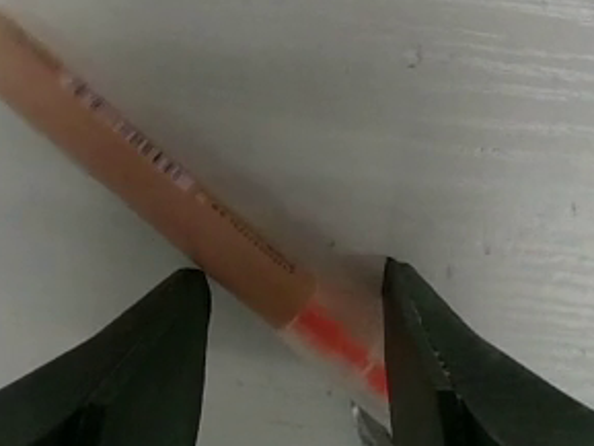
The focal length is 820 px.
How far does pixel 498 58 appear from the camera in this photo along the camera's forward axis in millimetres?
133

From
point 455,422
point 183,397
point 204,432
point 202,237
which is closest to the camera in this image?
point 455,422

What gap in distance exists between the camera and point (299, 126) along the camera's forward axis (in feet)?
0.463

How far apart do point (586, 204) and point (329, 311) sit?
0.161 ft

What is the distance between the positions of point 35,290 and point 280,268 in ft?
0.163

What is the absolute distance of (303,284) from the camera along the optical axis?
0.147m

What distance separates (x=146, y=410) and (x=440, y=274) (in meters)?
0.067

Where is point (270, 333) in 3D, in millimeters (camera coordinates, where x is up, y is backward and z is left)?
(-21, -156, 5)

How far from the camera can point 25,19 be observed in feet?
0.461

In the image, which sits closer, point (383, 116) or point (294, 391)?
point (383, 116)

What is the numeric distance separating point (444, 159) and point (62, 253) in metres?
0.074

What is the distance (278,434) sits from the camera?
0.539ft

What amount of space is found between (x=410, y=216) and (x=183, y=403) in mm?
51

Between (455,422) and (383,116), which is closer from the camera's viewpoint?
(455,422)

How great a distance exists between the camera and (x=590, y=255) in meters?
0.143

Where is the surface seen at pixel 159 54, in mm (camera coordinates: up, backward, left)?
(29, -140, 24)

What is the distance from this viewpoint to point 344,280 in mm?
150

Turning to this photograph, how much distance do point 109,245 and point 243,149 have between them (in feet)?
0.107

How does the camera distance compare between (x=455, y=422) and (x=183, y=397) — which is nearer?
(x=455, y=422)

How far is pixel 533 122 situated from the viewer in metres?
0.136

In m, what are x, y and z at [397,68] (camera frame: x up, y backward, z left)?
(0.026, -0.135, -0.017)

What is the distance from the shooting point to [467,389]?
0.286 feet

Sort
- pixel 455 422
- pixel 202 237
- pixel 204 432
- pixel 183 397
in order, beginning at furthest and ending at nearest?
pixel 204 432
pixel 202 237
pixel 183 397
pixel 455 422
